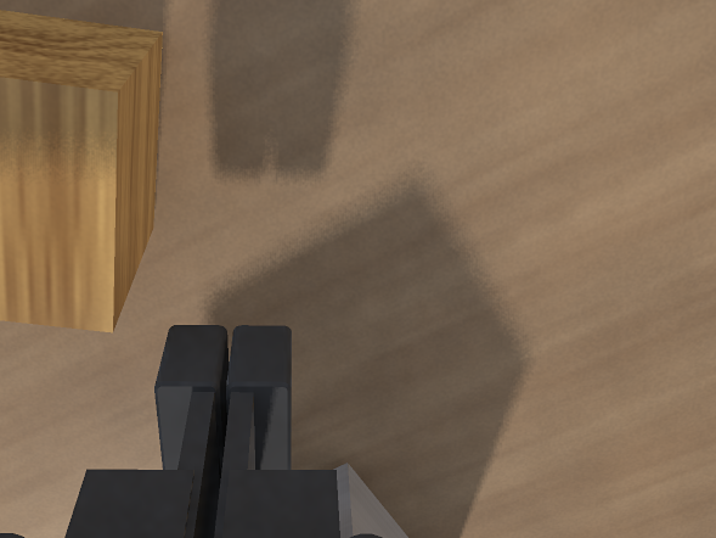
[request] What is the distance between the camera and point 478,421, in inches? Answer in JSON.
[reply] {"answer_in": 6.5}
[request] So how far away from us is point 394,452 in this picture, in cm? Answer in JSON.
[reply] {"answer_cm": 16.9}
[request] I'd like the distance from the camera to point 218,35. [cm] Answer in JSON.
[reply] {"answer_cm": 12.5}
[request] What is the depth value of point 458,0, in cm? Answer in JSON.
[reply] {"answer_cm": 12.5}
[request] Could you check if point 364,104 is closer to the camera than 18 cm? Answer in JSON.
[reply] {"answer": true}
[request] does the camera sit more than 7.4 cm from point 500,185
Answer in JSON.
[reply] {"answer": true}
